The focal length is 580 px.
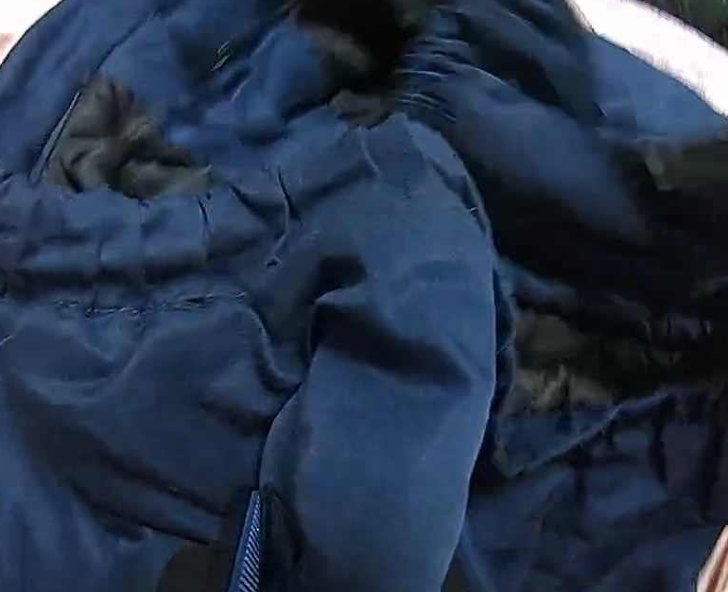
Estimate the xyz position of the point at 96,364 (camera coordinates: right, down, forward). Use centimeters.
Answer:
(-6.6, 1.6, 13.5)

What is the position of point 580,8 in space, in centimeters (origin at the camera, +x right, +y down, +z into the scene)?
(21.7, -29.0, 50.6)

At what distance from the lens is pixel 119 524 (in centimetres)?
14.8

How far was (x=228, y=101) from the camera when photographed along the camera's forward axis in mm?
188

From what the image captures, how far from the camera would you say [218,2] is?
0.184 metres

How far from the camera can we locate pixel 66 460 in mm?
140

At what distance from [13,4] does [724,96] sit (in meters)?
0.705

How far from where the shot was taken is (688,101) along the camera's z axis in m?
0.283

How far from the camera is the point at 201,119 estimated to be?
18.4cm

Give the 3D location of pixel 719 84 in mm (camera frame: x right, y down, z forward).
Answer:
(429, -263, 580)

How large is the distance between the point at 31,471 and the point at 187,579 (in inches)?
3.75

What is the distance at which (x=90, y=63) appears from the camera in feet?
0.535

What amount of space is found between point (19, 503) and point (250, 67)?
0.161 metres

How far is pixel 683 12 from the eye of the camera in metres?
0.900

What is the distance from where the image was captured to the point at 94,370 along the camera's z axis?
5.30 inches
